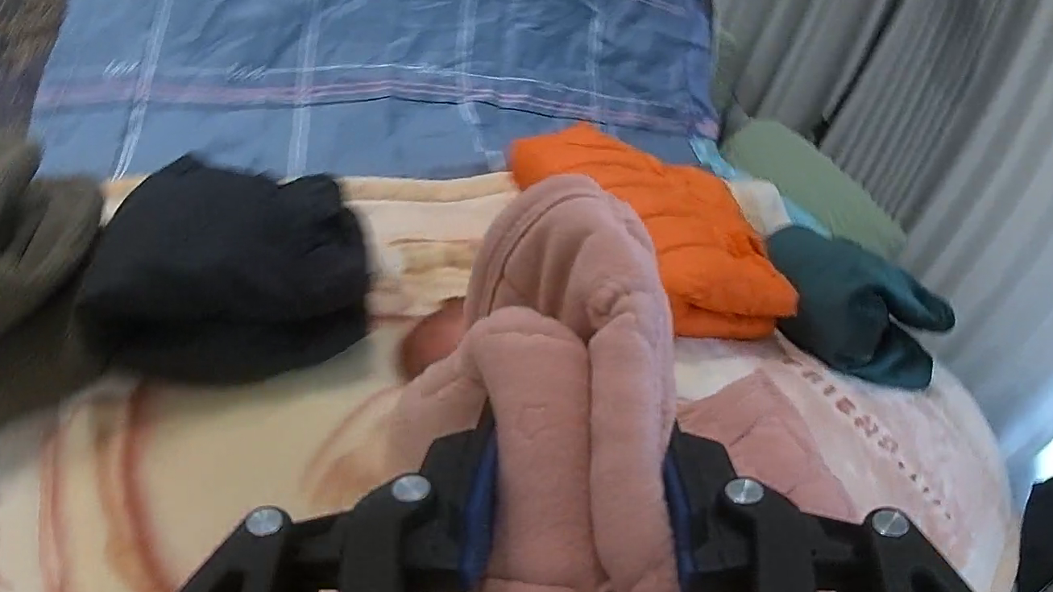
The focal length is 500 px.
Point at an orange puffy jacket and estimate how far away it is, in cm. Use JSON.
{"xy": [724, 287], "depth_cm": 46.8}
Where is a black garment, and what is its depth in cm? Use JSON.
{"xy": [218, 276], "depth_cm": 26.1}
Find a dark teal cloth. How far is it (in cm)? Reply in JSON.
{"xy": [858, 301], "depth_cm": 50.5}
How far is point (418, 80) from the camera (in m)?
0.84
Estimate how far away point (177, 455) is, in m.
0.22
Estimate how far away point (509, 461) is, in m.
0.09
